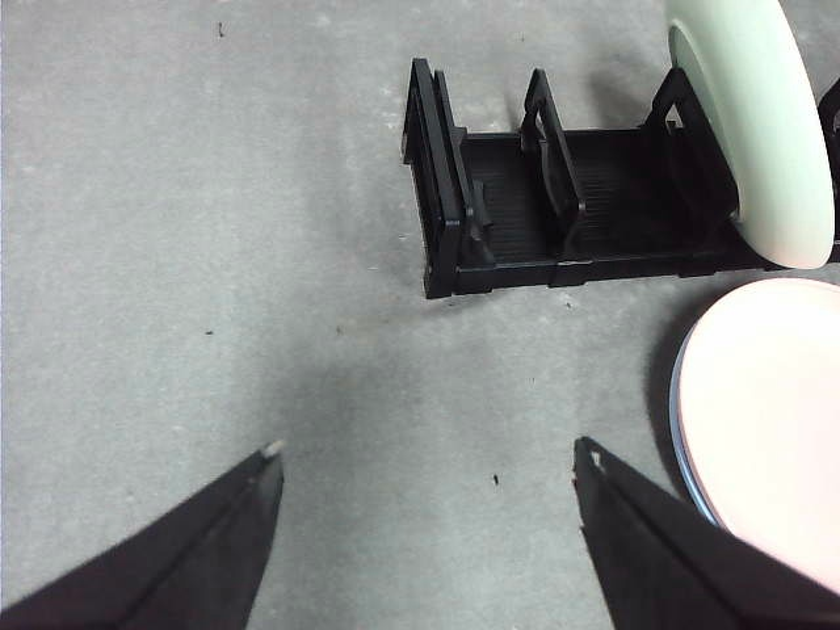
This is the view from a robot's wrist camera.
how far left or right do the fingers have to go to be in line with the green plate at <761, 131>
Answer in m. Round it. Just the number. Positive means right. 0.15
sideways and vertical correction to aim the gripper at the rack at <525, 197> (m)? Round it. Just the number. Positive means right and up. (0.06, 0.00)
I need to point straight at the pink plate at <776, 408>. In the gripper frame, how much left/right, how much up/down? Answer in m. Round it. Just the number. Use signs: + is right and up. (0.21, -0.11)
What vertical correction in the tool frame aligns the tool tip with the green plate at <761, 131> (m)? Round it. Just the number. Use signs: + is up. 0.05
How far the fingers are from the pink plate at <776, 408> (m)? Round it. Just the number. 0.31
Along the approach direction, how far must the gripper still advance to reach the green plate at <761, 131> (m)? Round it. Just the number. 0.18
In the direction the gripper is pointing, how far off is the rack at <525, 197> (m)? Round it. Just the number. 0.30
